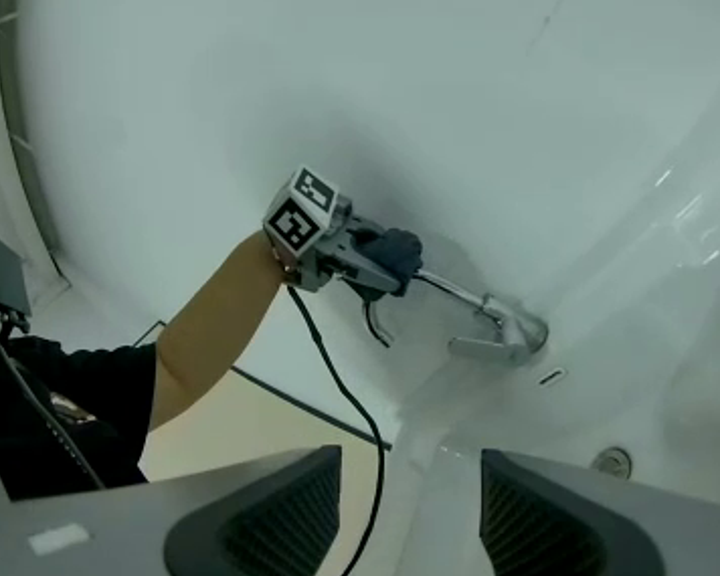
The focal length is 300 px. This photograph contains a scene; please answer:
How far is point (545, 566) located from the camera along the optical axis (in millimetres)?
49

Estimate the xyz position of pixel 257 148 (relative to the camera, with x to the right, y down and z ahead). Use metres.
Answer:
(-0.180, -0.238, 0.505)

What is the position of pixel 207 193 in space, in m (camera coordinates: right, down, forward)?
(-0.330, -0.201, 0.630)

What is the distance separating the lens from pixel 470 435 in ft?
1.620

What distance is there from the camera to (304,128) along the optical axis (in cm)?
44.5

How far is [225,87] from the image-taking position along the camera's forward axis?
18.12 inches

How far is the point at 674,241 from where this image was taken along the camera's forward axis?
225 millimetres

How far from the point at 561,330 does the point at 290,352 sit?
70.6 cm

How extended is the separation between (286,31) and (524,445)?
2.429ft

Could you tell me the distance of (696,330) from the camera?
208mm

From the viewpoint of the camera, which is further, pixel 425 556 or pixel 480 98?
pixel 425 556

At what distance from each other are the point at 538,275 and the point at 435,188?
20.0cm

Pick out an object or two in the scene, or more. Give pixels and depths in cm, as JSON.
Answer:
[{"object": "cloth", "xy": [393, 257], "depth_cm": 40.3}]

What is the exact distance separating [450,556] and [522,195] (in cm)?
58.8

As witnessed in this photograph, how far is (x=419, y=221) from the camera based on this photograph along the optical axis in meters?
0.451

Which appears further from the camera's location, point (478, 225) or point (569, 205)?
point (478, 225)

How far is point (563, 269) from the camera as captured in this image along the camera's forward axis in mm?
374

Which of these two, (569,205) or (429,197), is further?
(429,197)
